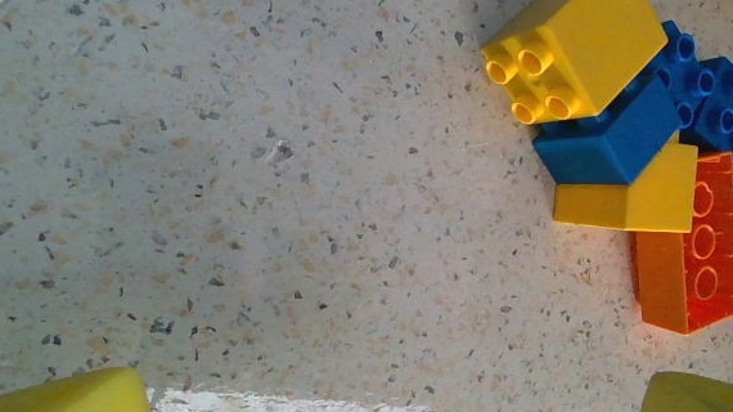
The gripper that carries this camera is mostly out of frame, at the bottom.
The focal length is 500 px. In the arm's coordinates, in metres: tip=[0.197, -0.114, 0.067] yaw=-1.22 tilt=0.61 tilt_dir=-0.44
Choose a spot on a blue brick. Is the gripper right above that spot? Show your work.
Blue brick: pixel (607, 148)
Where the gripper would land: (304, 319)
Error right in the image ~ 0.083 m
Error up in the image ~ 0.049 m
Image right, in the arm's axes = (cos(yaw), sin(yaw)) = (cos(-1.22), sin(-1.22)) = (0.344, -0.939)
Image up, in the arm's axes = (-sin(yaw), cos(yaw)) = (0.939, 0.344)
Move = error right * image right + error up * image up = 0.083 * (0.344, -0.939) + 0.049 * (0.939, 0.344) = (0.075, -0.061) m
New position = tip + move = (0.197, -0.114) + (0.075, -0.061) = (0.272, -0.175) m
Length of the move = sqrt(0.075**2 + (-0.061)**2) = 0.097 m
Lined up (within 0.02 m)? 0.097 >= 0.02, so no
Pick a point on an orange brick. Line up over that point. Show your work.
Orange brick: pixel (687, 271)
Where the gripper would land: (304, 319)
Error right in the image ~ 0.139 m
Error up in the image ~ 0.005 m
Image right, in the arm's axes = (cos(yaw), sin(yaw)) = (cos(-1.22), sin(-1.22)) = (0.344, -0.939)
Image up, in the arm's axes = (-sin(yaw), cos(yaw)) = (0.939, 0.344)
Move = error right * image right + error up * image up = 0.139 * (0.344, -0.939) + 0.005 * (0.939, 0.344) = (0.053, -0.129) m
New position = tip + move = (0.197, -0.114) + (0.053, -0.129) = (0.250, -0.243) m
Length of the move = sqrt(0.053**2 + (-0.129)**2) = 0.139 m
Lined up already (within 0.02 m)? 0.139 >= 0.02, so no
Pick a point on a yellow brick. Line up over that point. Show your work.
Yellow brick: pixel (587, 35)
Where the gripper would land: (304, 319)
Error right in the image ~ 0.073 m
Error up in the image ~ 0.081 m
Image right, in the arm's axes = (cos(yaw), sin(yaw)) = (cos(-1.22), sin(-1.22)) = (0.344, -0.939)
Image up, in the arm's axes = (-sin(yaw), cos(yaw)) = (0.939, 0.344)
Move = error right * image right + error up * image up = 0.073 * (0.344, -0.939) + 0.081 * (0.939, 0.344) = (0.101, -0.041) m
New position = tip + move = (0.197, -0.114) + (0.101, -0.041) = (0.298, -0.155) m
Length of the move = sqrt(0.101**2 + (-0.041)**2) = 0.109 m
Lined up already (within 0.02 m)? 0.109 >= 0.02, so no
